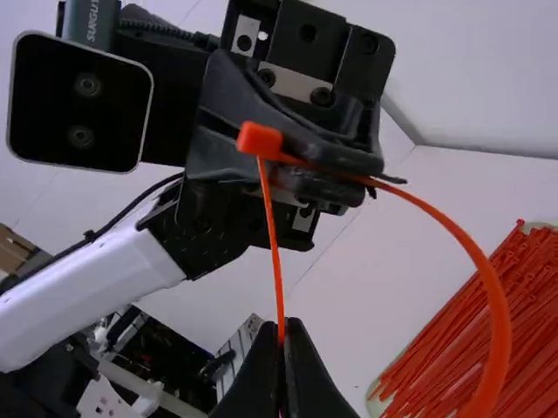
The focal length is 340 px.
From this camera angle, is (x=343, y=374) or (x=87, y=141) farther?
(x=343, y=374)

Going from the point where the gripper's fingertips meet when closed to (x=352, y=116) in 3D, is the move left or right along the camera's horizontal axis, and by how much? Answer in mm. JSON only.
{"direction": "right", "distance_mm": 24}

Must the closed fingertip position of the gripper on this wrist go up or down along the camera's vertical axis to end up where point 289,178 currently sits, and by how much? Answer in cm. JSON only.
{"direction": "up", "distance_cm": 4.2}

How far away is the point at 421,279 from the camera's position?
599 millimetres

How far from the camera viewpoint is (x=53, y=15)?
0.648 metres

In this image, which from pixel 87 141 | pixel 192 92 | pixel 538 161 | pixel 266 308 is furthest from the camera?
pixel 266 308

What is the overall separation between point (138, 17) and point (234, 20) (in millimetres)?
81

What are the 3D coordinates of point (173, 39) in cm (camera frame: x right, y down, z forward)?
(-5.5, -9.1, 17.7)

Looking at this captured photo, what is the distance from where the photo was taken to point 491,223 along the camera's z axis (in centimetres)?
56.4

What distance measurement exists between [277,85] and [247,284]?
0.796 metres

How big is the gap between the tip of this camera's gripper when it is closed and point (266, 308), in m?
0.843

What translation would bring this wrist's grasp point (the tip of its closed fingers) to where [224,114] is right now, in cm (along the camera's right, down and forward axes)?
(-1.8, -6.5, 1.0)

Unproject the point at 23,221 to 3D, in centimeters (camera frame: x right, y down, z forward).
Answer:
(-54.9, 1.8, 72.5)

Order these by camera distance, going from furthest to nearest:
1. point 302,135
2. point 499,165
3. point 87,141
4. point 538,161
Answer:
point 499,165
point 538,161
point 87,141
point 302,135

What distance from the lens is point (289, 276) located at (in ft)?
2.940

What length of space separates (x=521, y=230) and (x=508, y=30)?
28.0cm

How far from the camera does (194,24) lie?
0.711 m

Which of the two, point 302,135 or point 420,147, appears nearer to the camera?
point 302,135

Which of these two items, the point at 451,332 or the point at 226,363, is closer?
the point at 451,332

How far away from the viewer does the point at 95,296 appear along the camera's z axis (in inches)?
9.95

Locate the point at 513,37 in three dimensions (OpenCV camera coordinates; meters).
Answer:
(0.308, -0.233, 0.448)

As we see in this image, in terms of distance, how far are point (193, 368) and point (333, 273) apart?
1.412m

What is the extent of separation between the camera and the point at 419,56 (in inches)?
24.62

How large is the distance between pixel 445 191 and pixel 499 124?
0.155 metres

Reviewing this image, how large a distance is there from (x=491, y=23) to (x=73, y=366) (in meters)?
0.649

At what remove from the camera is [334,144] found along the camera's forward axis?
66 mm

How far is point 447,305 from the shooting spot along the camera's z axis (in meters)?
0.518
